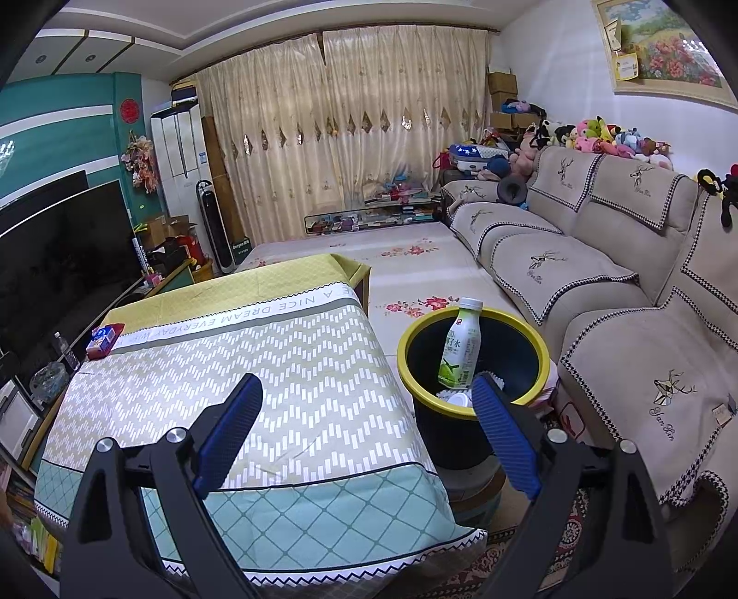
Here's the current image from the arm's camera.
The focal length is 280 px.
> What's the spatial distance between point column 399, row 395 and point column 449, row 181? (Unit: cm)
I get 231.7 cm.
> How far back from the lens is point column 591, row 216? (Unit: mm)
Roughly 1164 mm.
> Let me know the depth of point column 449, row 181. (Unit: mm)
Close to 2211 mm.
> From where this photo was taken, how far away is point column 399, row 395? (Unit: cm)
Point column 399, row 395 sits about 30.6 cm away.
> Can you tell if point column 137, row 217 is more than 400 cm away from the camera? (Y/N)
N.
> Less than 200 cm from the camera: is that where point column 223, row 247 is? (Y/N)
N.
